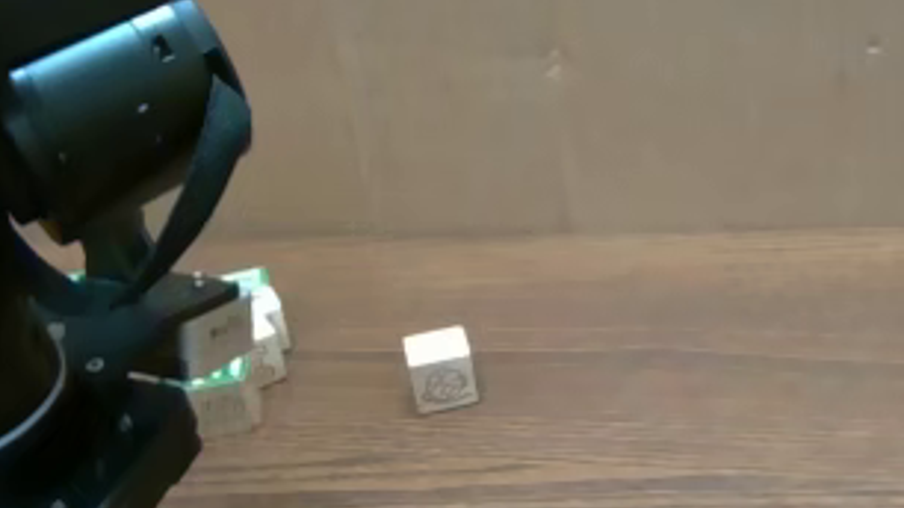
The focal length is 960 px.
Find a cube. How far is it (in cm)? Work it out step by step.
Pixel: (438, 364)
Endpoints: (433, 333), (449, 408)
Size in the image = sqrt((449 - 433)^2 + (408 - 333)^2) = 77 px
True size: about 3.8 cm
Distance from the camera = focal length * true size / size in the image = 960 * 3.8 / 77 = 47.4 cm
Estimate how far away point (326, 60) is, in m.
0.65
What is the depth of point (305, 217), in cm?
71.2
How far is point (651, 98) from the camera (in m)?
0.60
